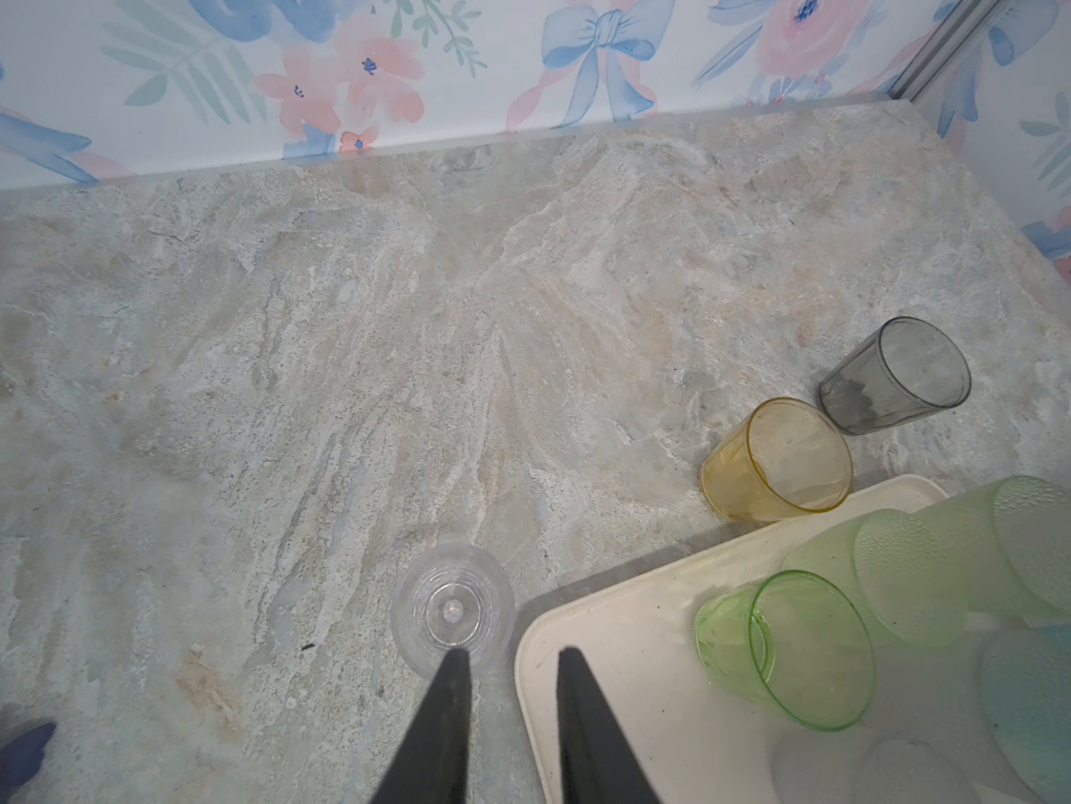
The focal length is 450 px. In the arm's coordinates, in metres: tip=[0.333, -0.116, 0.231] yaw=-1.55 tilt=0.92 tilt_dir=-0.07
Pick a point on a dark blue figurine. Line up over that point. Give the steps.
Dark blue figurine: at (0, 768)
Going straight down, the gripper lands at: (474, 655)
Error right in the picture ≈ -0.239 m
Error up in the picture ≈ -0.044 m
Picture right, in the arm's axes = (cos(yaw), sin(yaw)) = (cos(-1.55), sin(-1.55)) = (0.021, -1.000)
Picture up, in the arm's axes = (-sin(yaw), cos(yaw)) = (1.000, 0.021)
Move = error right · picture right + error up · picture up = -0.239 · (0.021, -1.000) + (-0.044) · (1.000, 0.021) = (-0.049, 0.238) m
Target = tip + move = (0.333, -0.116) + (-0.049, 0.238) = (0.284, 0.122) m
Length of the move = √((-0.049)² + 0.238²) = 0.243 m
Lined up before the move (within 0.02 m)? 0.243 ≥ 0.02, so no
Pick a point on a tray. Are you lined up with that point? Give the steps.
Tray: at (700, 738)
Going straight down, the gripper lands at: (474, 655)
Error right in the picture ≈ 0.146 m
Error up in the picture ≈ -0.046 m
Picture right, in the arm's axes = (cos(yaw), sin(yaw)) = (cos(-1.55), sin(-1.55)) = (0.021, -1.000)
Picture up, in the arm's axes = (-sin(yaw), cos(yaw)) = (1.000, 0.021)
Move = error right · picture right + error up · picture up = 0.146 · (0.021, -1.000) + (-0.046) · (1.000, 0.021) = (-0.043, -0.147) m
Target = tip + move = (0.333, -0.116) + (-0.043, -0.147) = (0.290, -0.263) m
Length of the move = √((-0.043)² + (-0.147)²) = 0.153 m
Lined up (within 0.02 m)? 0.153 ≥ 0.02, so no
